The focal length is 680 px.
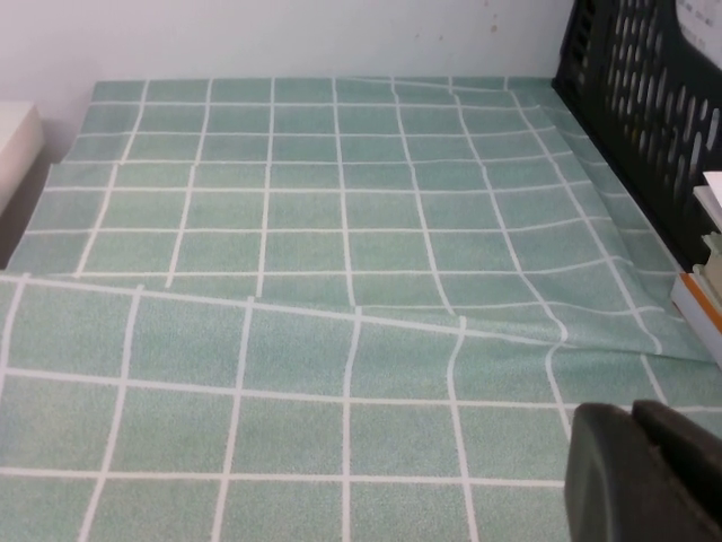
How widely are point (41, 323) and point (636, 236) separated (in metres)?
0.333

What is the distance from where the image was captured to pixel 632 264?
392mm

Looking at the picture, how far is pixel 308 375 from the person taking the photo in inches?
12.24

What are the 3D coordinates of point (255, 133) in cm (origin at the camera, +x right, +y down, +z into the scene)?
(-8.0, -10.6, 50.5)

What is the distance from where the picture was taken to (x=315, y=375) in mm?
312

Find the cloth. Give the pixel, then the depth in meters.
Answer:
[339,316], 0.313 meters

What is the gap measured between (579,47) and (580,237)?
8.70 inches

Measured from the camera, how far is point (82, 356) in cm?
29.3

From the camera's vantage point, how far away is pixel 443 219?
431 millimetres

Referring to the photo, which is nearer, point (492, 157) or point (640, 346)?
point (640, 346)

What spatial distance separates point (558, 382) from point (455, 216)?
14.4cm

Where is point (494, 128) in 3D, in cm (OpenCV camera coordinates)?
(10.0, -11.5, 52.8)

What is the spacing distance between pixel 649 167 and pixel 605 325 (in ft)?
0.492

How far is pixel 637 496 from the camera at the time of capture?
0.274 feet

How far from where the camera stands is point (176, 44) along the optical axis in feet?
1.781

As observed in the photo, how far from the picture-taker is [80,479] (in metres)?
0.269

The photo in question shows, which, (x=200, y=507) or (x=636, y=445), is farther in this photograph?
(x=200, y=507)

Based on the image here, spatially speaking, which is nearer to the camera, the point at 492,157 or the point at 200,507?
the point at 200,507
